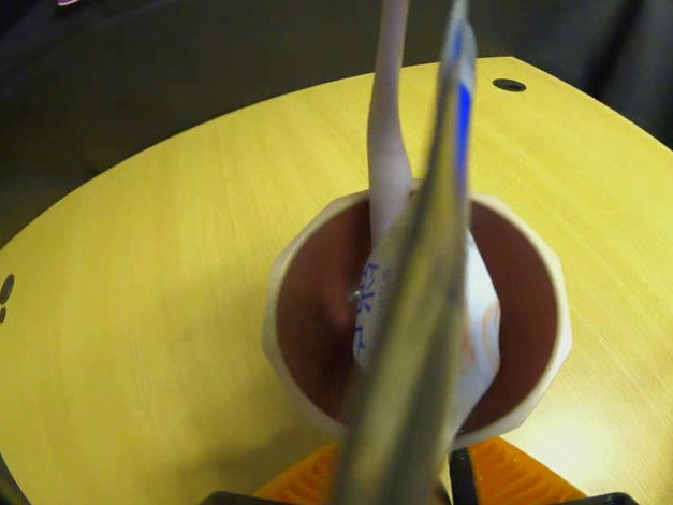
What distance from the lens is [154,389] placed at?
0.223m

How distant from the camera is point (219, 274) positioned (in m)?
0.276

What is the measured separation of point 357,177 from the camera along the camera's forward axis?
1.052 feet

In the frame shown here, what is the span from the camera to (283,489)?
84 millimetres

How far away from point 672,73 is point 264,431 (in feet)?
3.046

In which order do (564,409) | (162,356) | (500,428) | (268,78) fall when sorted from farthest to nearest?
(268,78) → (162,356) → (564,409) → (500,428)

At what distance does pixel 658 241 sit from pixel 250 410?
385 mm

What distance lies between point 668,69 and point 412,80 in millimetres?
573

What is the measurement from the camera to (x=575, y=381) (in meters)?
0.169

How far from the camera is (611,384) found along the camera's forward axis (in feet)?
0.525

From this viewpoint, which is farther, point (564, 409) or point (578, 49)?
point (578, 49)

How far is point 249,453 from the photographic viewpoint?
0.185 metres

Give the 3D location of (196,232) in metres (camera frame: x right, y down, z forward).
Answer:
(-0.134, -0.023, 0.311)

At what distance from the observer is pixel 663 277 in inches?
7.75

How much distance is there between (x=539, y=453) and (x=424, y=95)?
0.463 meters

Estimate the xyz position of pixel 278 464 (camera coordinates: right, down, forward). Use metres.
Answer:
(-0.046, 0.147, 0.178)

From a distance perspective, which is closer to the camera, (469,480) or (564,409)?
(469,480)

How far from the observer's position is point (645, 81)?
0.416 metres

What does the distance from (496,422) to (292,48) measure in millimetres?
456

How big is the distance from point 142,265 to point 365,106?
327mm

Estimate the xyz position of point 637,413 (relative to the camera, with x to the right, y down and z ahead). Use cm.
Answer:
(19.5, 12.4, 14.1)

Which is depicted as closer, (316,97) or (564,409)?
(564,409)

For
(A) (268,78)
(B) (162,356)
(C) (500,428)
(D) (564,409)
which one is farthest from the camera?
(A) (268,78)
